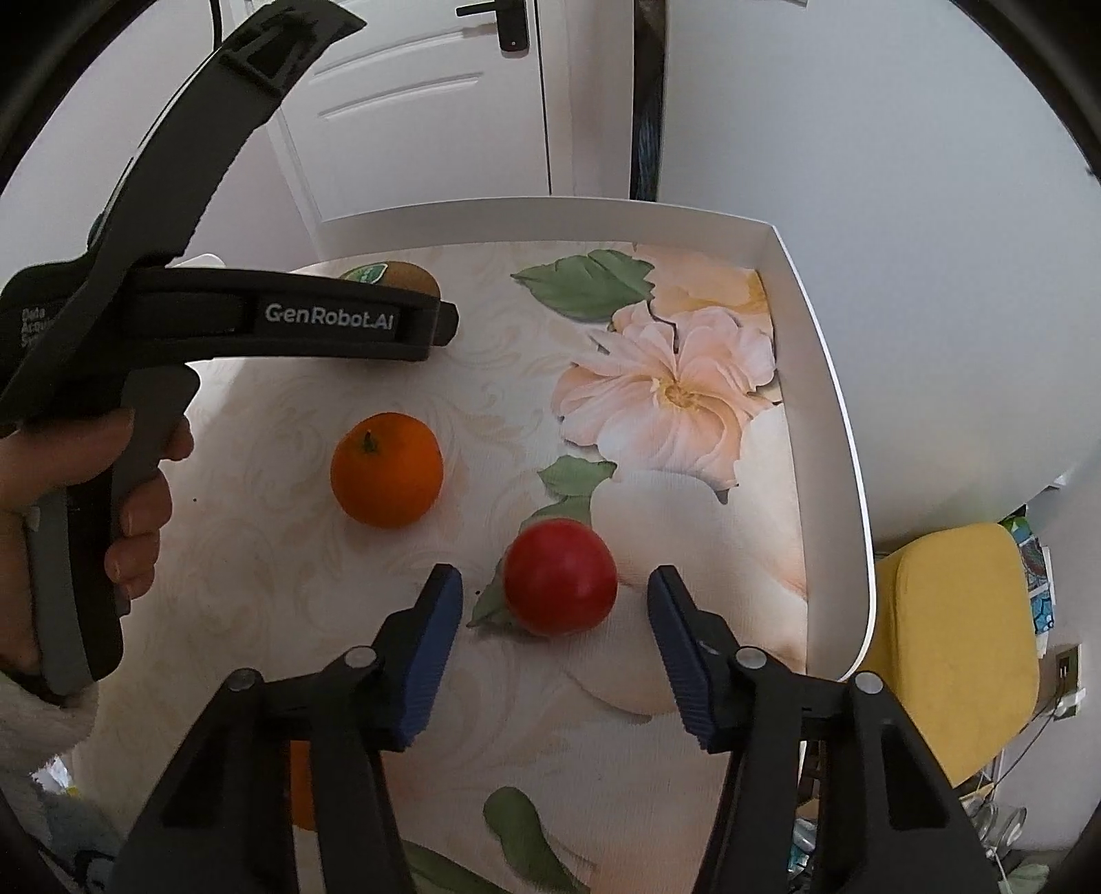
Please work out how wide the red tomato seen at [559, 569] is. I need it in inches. 1.2 inches.
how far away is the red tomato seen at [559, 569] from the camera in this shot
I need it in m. 0.103 meters.
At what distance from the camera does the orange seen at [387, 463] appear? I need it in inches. 4.7 inches.
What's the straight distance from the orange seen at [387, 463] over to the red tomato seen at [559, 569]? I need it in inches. 2.4 inches.
